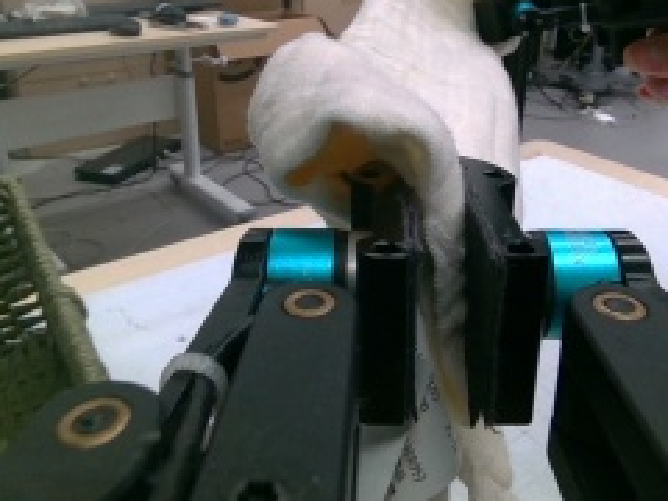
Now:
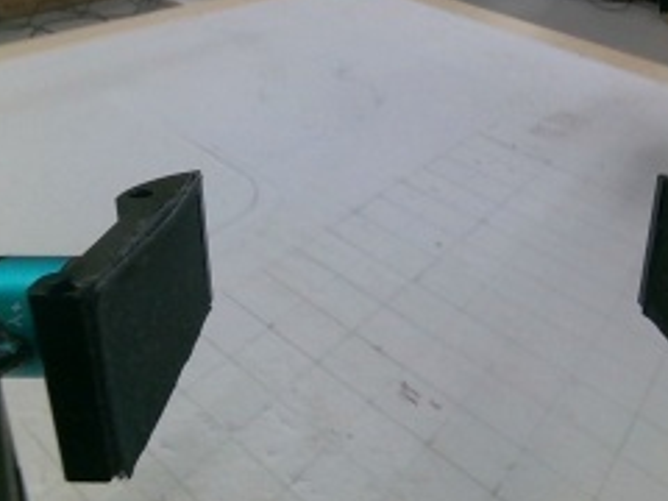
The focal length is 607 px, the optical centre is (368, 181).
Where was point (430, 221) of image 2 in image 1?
hidden
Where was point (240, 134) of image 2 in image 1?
hidden
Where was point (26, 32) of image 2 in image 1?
[240, 163]
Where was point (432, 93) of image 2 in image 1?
hidden
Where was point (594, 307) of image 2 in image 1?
out of view
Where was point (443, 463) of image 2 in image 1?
out of view
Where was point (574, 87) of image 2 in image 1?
out of view
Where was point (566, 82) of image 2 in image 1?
out of view
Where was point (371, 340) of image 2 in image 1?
hidden
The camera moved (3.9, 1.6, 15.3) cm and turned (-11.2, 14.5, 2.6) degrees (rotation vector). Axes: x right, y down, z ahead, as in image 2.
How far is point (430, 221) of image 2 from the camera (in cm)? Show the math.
Match in image 1: hidden, so can't triangulate
Depth by eye ≈ 29.3 cm
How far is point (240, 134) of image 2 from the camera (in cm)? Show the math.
Match in image 1: hidden, so can't triangulate
Depth by eye ≈ 34.2 cm
